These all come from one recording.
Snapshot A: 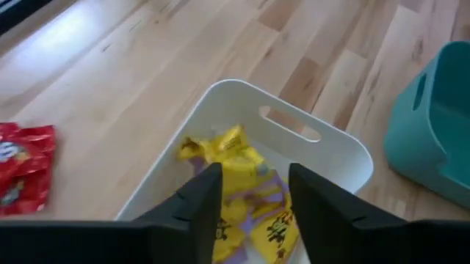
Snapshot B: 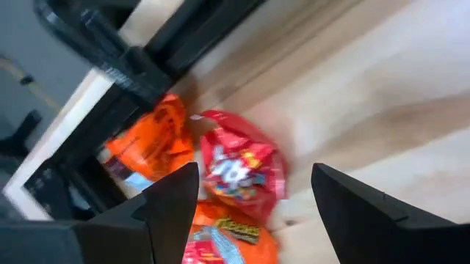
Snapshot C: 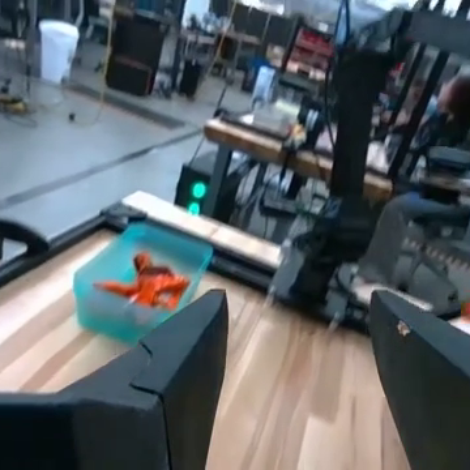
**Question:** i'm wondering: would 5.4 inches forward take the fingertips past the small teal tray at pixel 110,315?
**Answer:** No

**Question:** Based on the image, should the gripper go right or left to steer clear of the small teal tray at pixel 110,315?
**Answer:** Right

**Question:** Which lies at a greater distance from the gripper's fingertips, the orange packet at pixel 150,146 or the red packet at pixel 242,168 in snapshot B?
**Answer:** The orange packet

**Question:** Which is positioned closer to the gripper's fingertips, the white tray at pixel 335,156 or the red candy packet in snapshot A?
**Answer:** The white tray

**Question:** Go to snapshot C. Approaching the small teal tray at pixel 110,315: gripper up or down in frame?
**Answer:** Down

